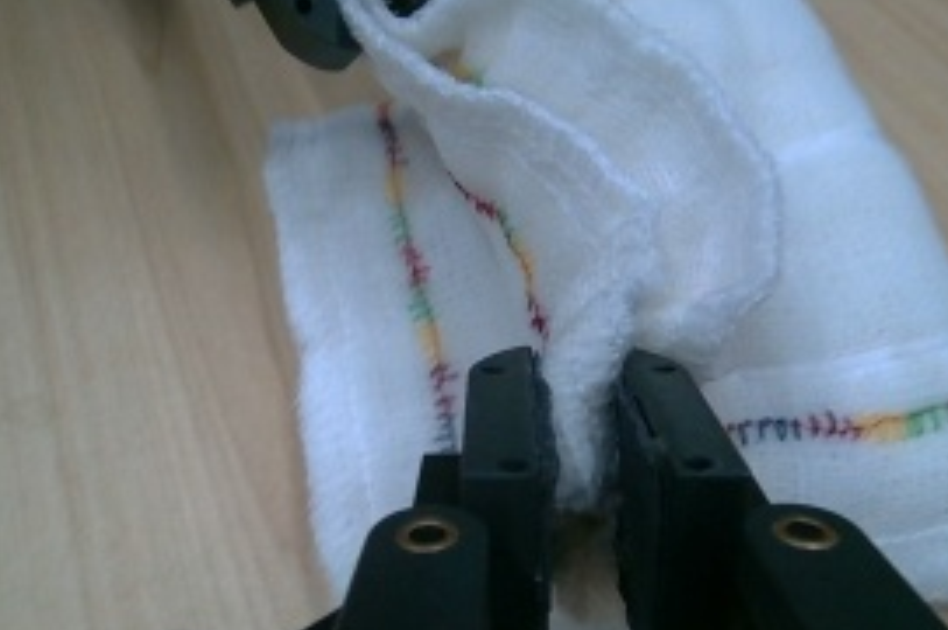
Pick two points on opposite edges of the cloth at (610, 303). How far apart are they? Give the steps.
True span ~ 11.9 cm
Edges: (300, 376), (931, 229)
Apparent span = sqrt((931 - 300)**2 + (376 - 229)**2) = 648 px
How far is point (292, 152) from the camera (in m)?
0.18
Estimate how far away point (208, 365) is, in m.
0.16
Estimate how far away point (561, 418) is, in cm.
9.5
